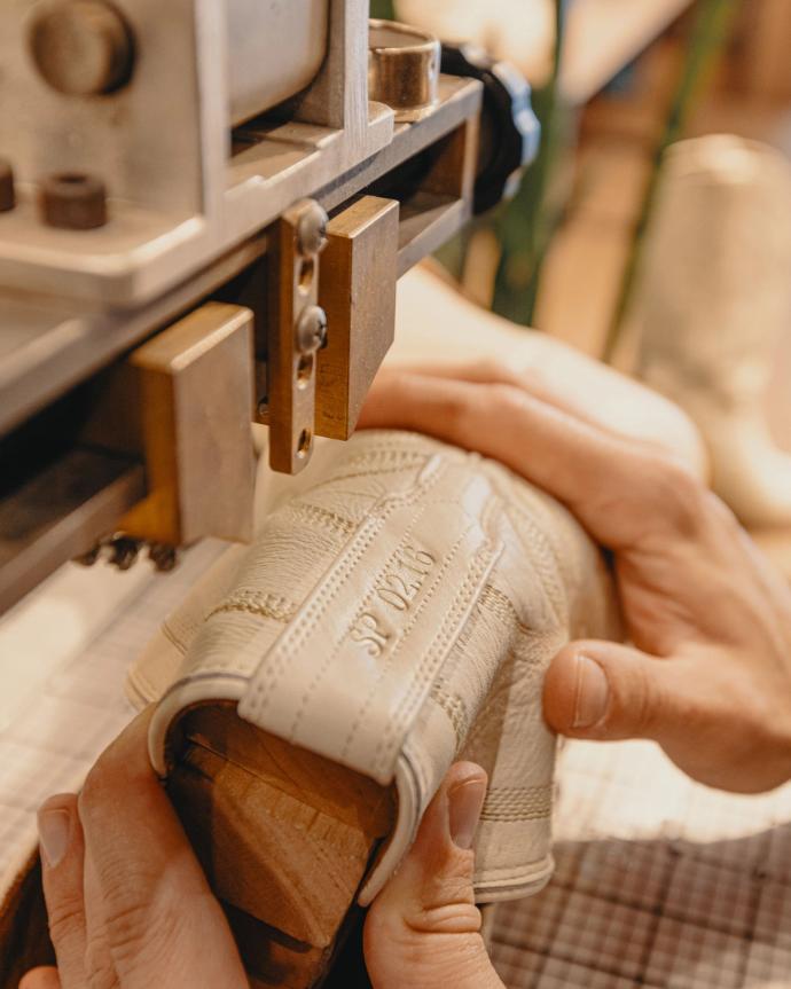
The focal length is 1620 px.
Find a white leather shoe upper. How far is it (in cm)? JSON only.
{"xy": [401, 635], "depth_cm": 49.1}
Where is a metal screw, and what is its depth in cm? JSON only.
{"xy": [73, 202], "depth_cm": 38.3}
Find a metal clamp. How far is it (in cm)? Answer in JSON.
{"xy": [295, 335], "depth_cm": 44.6}
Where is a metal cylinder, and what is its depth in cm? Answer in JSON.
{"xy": [404, 69], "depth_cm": 50.5}
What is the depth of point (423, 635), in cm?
49.4
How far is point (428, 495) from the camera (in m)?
0.567
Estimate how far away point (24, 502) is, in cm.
38.7
